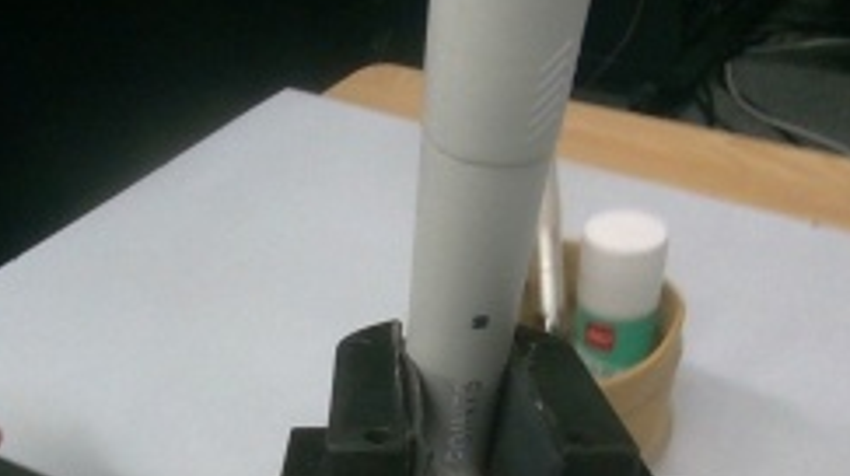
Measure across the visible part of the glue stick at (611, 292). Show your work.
Physical span ≈ 2.4 cm
Opposite edges: (579, 289), (659, 298)
Span in pixels = sqrt((659 - 579)^2 + (298 - 289)^2) = 81 px
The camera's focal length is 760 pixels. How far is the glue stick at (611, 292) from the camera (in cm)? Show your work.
Distance from the camera = focal length * physical span / span in pixels = 760 * 2.4 / 81 = 22.5 cm
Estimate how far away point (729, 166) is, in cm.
45.7
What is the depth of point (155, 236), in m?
0.484
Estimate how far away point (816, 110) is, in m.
1.553
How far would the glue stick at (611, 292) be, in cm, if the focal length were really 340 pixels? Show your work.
Distance from the camera = focal length * physical span / span in pixels = 340 * 2.4 / 81 = 10.1 cm
